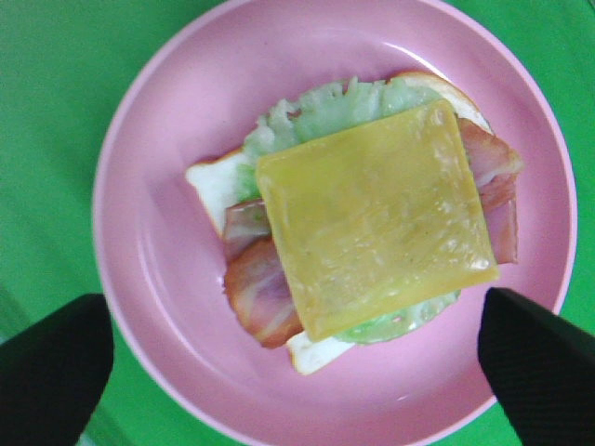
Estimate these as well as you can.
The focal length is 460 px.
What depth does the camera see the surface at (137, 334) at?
Roughly 19.4cm.
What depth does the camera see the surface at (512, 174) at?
Roughly 19.6cm.
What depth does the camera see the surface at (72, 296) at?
Roughly 22.0cm.
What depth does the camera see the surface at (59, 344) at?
Roughly 9.5cm.
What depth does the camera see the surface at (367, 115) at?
Roughly 19.6cm.
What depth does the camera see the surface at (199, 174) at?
Roughly 19.7cm.
